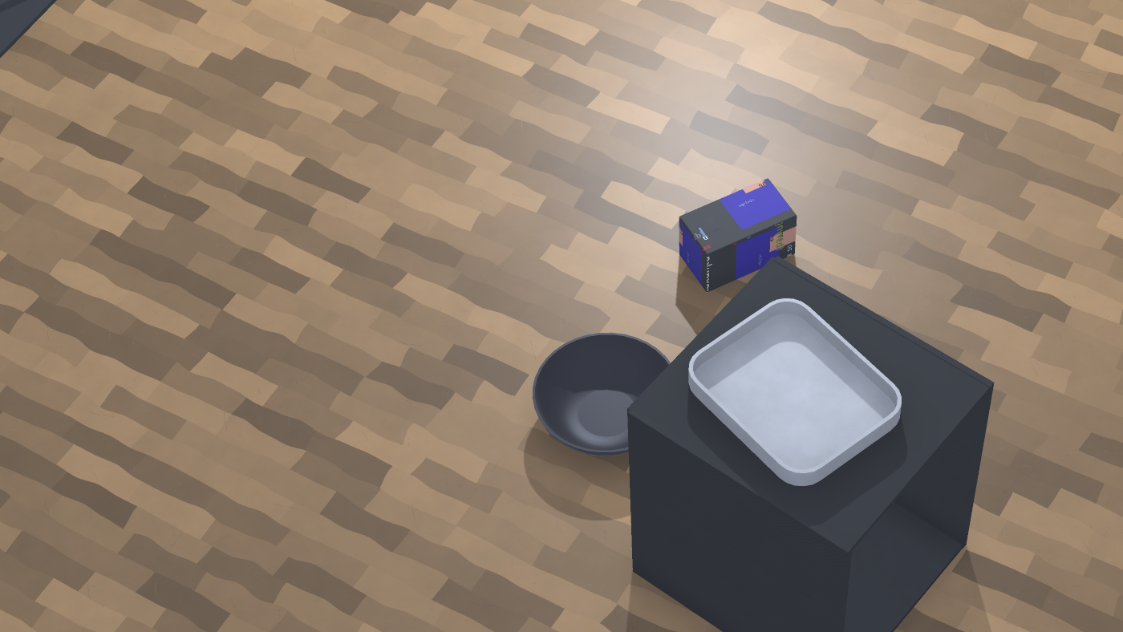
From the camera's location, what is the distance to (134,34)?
3.224 metres

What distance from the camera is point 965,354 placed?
9.344ft

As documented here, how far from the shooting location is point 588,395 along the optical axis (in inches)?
111.43

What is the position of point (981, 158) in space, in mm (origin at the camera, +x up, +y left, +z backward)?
(197, -526, -3031)

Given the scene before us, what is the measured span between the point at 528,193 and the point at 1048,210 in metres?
0.643

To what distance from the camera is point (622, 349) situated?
2837 millimetres

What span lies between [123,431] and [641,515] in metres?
0.653

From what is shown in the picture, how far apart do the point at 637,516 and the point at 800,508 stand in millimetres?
271

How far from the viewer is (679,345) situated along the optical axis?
9.428 ft

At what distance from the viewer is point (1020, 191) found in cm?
299.6

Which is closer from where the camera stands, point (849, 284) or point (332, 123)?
point (849, 284)

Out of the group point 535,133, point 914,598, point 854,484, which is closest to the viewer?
point 854,484

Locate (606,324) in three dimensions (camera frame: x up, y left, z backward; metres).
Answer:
(-0.010, -0.053, -2.897)

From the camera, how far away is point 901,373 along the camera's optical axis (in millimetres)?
2458

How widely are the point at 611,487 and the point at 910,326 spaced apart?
0.419 metres

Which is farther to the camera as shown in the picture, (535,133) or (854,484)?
(535,133)

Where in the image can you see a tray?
(794, 391)

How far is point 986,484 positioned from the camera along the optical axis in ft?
8.981
